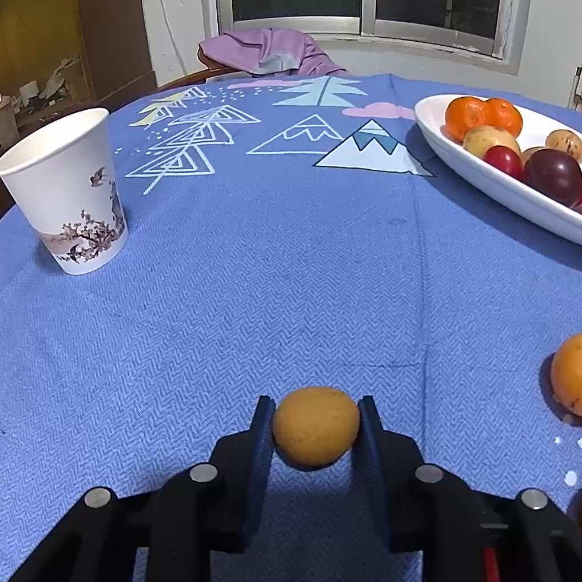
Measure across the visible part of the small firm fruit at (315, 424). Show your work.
Real span: about 2.7 cm
Edge pixels: (315, 386), (315, 469)
Span in pixels = 469 - 386 = 83 px
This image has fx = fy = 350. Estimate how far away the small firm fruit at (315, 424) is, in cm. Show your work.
Distance from the camera = focal length * real span / span in pixels = 350 * 2.7 / 83 = 11.4 cm
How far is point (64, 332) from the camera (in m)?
0.15
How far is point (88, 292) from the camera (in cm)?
16.8
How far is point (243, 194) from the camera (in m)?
0.22
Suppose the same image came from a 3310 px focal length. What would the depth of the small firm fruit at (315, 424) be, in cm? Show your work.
Distance from the camera = focal length * real span / span in pixels = 3310 * 2.7 / 83 = 107.7 cm
